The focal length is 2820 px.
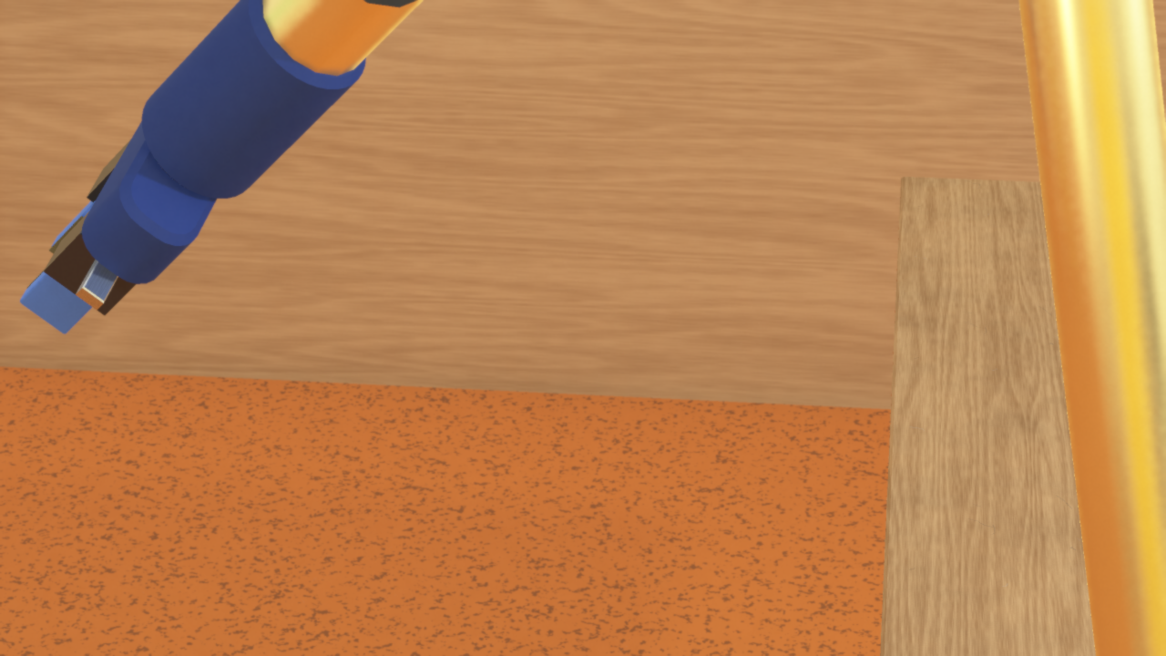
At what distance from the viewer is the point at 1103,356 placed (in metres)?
0.900

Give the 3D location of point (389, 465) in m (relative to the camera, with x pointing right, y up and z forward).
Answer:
(-0.259, -0.184, 3.780)

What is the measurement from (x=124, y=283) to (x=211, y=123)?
85 mm

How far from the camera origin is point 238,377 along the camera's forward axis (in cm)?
407.2

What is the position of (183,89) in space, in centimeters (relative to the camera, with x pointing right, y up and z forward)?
(-14.2, 8.5, 100.6)

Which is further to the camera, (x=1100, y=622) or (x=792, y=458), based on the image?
(x=792, y=458)

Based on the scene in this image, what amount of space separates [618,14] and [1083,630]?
2462 millimetres

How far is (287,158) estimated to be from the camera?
394.6 cm

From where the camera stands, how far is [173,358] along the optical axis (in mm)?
4073

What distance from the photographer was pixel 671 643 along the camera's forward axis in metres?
3.293

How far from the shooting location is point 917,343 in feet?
5.961

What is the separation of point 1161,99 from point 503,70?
118.32 inches

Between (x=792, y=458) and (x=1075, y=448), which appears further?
(x=792, y=458)

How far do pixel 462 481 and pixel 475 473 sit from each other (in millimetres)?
32

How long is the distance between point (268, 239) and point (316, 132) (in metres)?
0.176

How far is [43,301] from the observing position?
1.083 meters

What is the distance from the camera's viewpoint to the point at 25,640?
3.291m

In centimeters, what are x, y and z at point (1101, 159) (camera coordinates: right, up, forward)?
(16.2, 5.2, 88.0)

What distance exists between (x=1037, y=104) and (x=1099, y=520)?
13.9 cm

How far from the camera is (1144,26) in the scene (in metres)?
0.875
